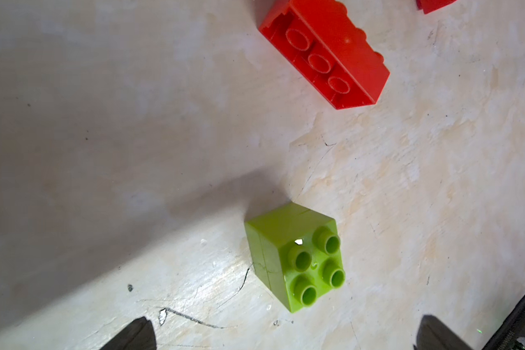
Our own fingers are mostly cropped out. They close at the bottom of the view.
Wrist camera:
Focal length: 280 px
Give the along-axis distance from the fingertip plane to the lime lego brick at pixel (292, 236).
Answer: 0.035 m
